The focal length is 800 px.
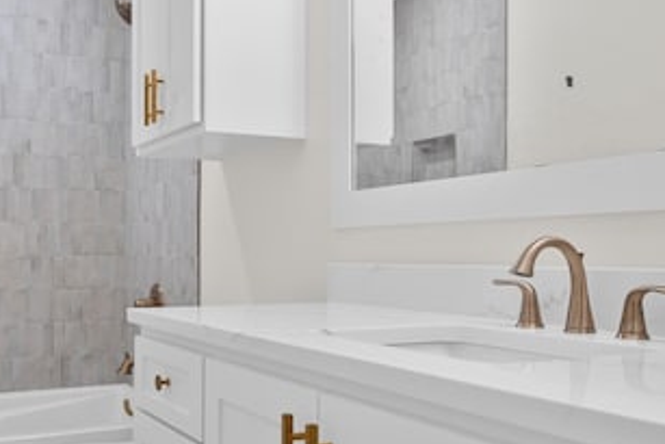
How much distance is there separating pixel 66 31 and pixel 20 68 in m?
0.29

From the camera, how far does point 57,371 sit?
12.0ft

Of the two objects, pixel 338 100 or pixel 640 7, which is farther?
pixel 338 100

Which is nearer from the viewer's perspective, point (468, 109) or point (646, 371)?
point (646, 371)

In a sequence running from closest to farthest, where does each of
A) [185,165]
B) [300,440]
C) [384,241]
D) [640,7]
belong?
[300,440] → [640,7] → [384,241] → [185,165]

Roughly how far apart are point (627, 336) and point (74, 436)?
215cm

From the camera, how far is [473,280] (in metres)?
1.51

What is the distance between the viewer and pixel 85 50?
3.79 meters

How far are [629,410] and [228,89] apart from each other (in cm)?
148

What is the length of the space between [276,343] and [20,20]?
3.11m

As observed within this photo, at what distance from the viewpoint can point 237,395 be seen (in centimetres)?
120

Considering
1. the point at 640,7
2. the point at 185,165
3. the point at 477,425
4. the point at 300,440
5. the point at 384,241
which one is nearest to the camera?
the point at 477,425

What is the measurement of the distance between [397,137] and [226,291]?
3.15 feet

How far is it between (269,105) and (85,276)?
6.87 feet

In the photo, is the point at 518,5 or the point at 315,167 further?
the point at 315,167

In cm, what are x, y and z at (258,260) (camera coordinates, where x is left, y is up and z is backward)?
(22, -11, -232)

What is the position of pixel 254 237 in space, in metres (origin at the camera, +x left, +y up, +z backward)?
(0.23, -0.05, -2.34)

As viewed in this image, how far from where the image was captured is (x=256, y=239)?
7.64ft

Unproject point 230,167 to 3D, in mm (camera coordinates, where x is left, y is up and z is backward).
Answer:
(318, 166, -2469)

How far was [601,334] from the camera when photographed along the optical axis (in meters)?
1.21

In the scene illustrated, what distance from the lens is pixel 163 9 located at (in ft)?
6.82

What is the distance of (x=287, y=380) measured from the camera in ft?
3.56

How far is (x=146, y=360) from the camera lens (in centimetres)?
160
